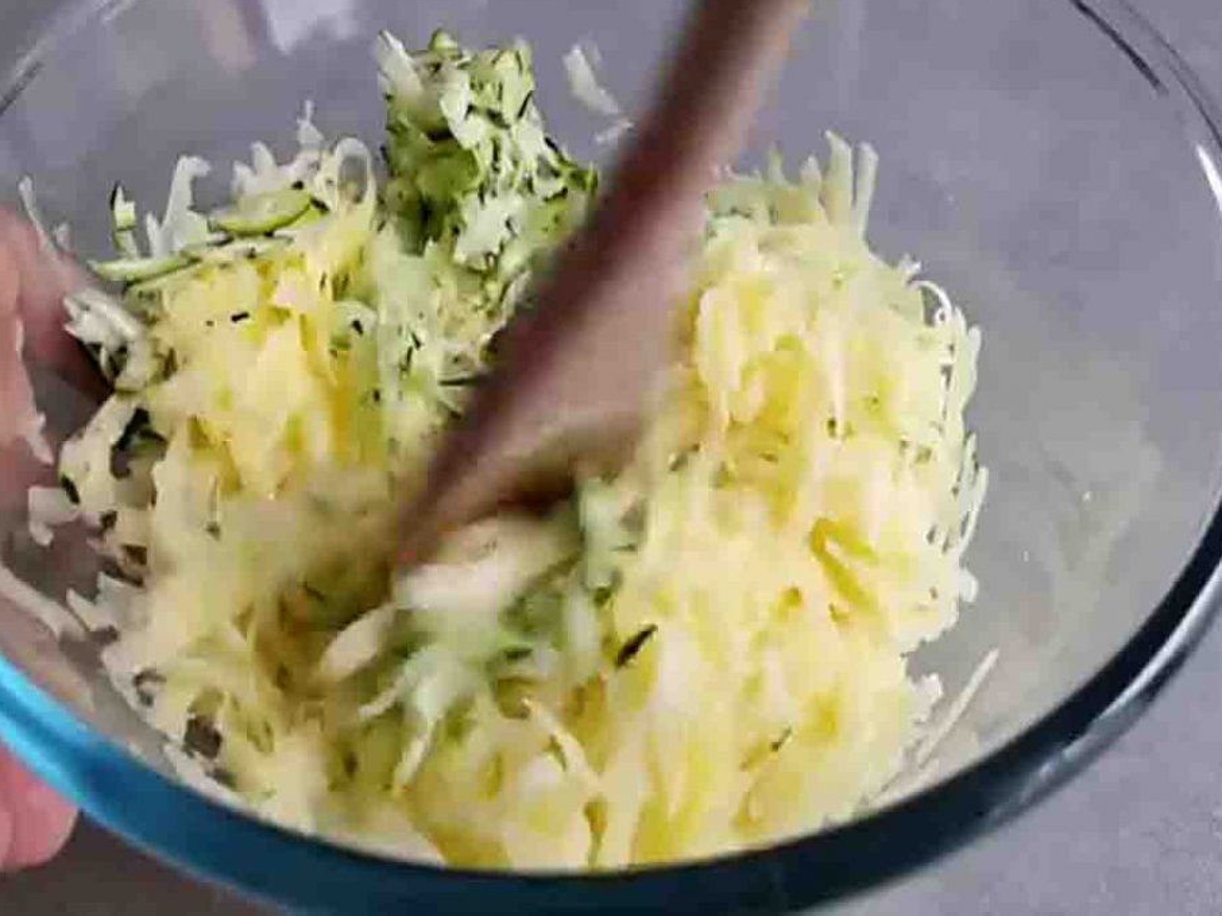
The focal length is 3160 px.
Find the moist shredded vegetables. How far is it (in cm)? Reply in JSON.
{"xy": [572, 606], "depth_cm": 48.1}
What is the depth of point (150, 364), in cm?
51.0
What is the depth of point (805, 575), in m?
0.49
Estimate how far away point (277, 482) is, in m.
0.51
